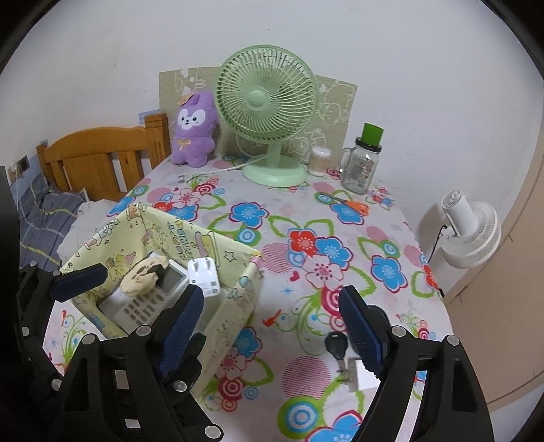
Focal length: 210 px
Input: What's the depth to the swab tub seen at [320, 159]? Tell me briefly.
Output: About 538 millimetres from the camera.
Input: What's the depth to the wooden headboard seen at [102, 156]? Tell me briefly.
Output: About 595 millimetres from the camera.
Input: What's the depth to the black-headed key seen at [337, 345]? Tell me briefly.
Output: About 227 millimetres from the camera.
Input: What's the depth to the box seen at [235, 306]? Tell me briefly.
Output: About 167 millimetres from the camera.
Input: What's the depth to the purple plush toy seen at [194, 132]? Tell me briefly.
Output: About 489 millimetres from the camera.
Input: What's the depth to the white tag seen at [362, 376]? Tell me briefly.
Output: About 178 millimetres from the camera.
Input: What does the swab tub seen at [320, 159] measure across? Tell me briefly.
Output: 59 millimetres wide.
